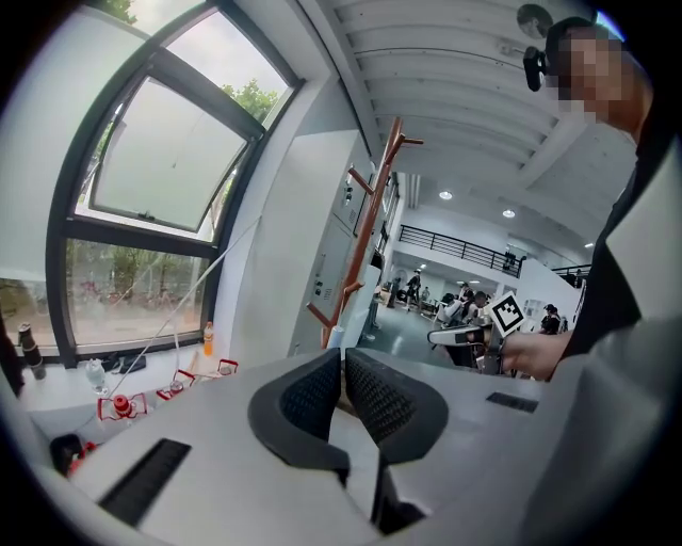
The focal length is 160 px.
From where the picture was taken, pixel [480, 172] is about 1566 mm away.
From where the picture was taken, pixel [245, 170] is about 874 mm away.
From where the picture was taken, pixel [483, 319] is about 256 mm away.
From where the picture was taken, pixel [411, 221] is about 5608 mm away.
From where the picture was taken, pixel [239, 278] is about 842 mm away.
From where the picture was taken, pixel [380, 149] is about 2011 mm away.
